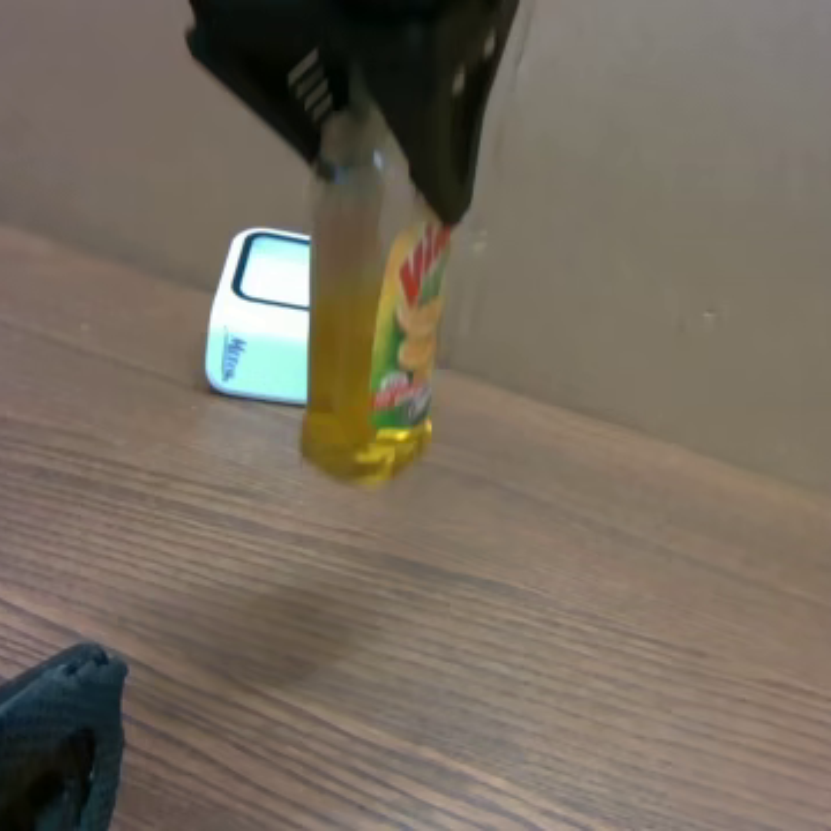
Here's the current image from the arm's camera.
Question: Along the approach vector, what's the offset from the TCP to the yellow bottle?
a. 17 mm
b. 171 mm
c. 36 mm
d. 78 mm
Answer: b

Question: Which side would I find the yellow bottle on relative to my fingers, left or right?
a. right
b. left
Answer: b

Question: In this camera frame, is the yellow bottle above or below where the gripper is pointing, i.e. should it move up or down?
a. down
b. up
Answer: b

